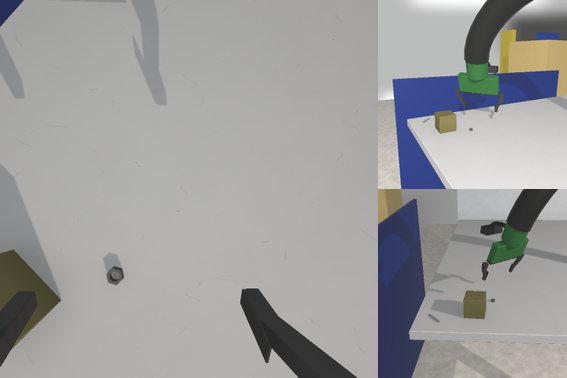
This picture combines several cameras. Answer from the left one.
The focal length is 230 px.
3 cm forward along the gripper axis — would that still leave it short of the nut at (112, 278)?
yes
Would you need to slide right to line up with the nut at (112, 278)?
no
